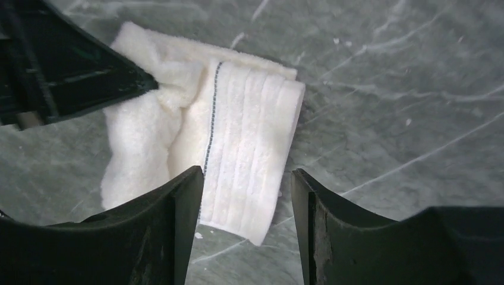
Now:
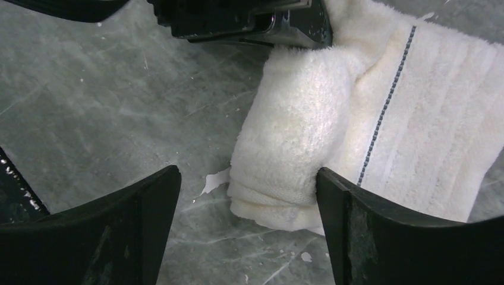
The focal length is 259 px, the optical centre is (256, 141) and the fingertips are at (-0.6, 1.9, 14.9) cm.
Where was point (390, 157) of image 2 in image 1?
[222, 163]
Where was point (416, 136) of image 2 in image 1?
[236, 146]
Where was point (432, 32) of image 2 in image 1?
[233, 67]
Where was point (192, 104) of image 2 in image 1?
[94, 147]
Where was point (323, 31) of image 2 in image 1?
[140, 82]
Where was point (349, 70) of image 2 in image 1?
[166, 108]
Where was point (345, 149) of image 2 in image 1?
[190, 162]
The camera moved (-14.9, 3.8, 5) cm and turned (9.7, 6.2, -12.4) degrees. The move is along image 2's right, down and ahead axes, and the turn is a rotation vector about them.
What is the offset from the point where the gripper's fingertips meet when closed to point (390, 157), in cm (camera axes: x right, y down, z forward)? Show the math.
In image 1: (222, 163)
Lens distortion: small
Corrected for the turn = (222, 163) rotated by (-9.7, -6.2, 12.4) degrees = (183, 197)
Parallax in x = 183 - 390 = -207 px
Pixels from centre = 183 - 256 = -73 px
Depth = (focal length * move right - pixels from centre * move ahead) / parallax = (259 * (-14.9) - (-73) * 5) / (-207) = (-3859.1 - (-365)) / (-207) = -3494.1 / (-207) = 16.9 cm
Right of the camera = (x - centre x) * depth / focal length = (390 - 256) * 16.9 / 259 = 8.7 cm
Down from the camera = (y - centre y) * depth / focal length = (157 - 141) * 16.9 / 259 = 1.0 cm
Offset = (right, down, depth) - fingertips = (8.7, 1.0, 16.9) - (-0.6, 1.9, 14.9) = (9.3, -0.9, 2.0) cm
Between the fingers? no
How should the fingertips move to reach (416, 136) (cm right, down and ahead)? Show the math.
In image 1: (236, 146)
Lens distortion: small
Corrected for the turn = (236, 146) rotated by (-9.7, -6.2, 12.4) degrees = (202, 183)
Parallax in x = 202 - 416 = -214 px
Pixels from centre = 202 - 256 = -54 px
Depth = (focal length * move right - pixels from centre * move ahead) / parallax = (259 * (-14.9) - (-54) * 5) / (-214) = (-3859.1 - (-270)) / (-214) = -3589.1 / (-214) = 16.8 cm
Right of the camera = (x - centre x) * depth / focal length = (416 - 256) * 16.8 / 259 = 10.4 cm
Down from the camera = (y - centre y) * depth / focal length = (136 - 141) * 16.8 / 259 = -0.3 cm
Offset = (right, down, depth) - fingertips = (10.4, -0.3, 16.8) - (-0.6, 1.9, 14.9) = (11.0, -2.2, 1.9) cm
Between the fingers? no
